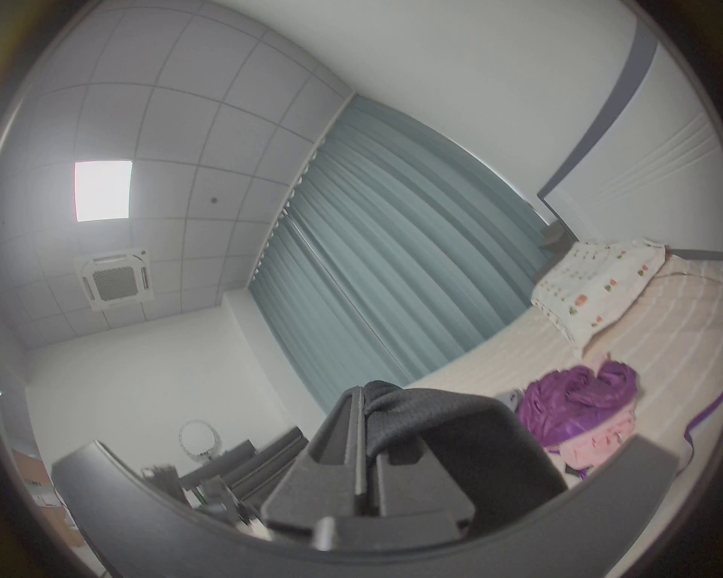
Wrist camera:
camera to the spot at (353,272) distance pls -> 1.923 meters
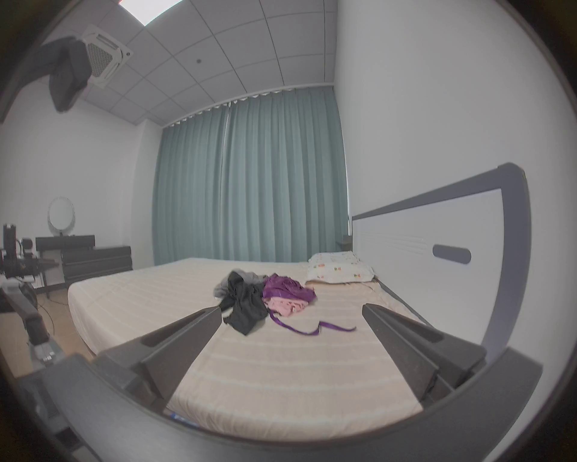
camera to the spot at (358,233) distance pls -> 1.285 meters
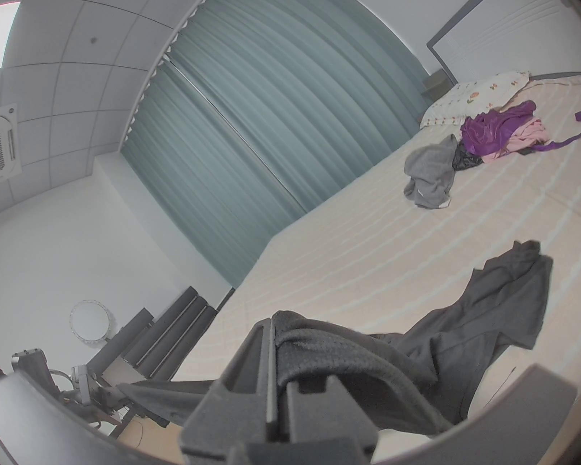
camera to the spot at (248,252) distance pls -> 2.297 meters
